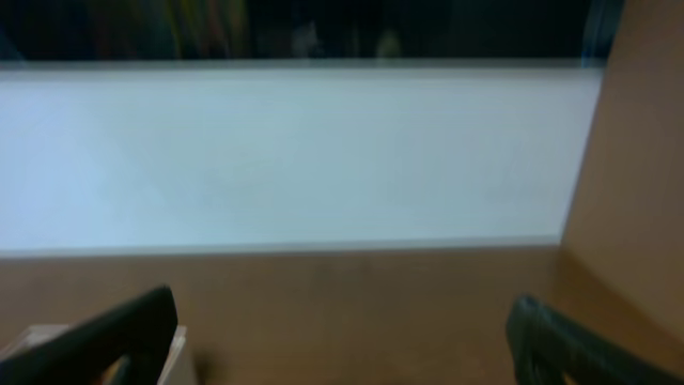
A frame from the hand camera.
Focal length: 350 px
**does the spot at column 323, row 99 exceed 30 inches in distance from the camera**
no

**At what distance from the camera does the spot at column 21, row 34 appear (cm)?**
approx. 57.8 centimeters

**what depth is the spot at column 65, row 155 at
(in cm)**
approx. 65.2 centimeters

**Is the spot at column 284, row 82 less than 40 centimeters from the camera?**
no

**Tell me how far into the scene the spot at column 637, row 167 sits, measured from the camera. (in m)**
approx. 0.596 meters

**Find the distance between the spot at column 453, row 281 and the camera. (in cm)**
approx. 65.9 centimeters

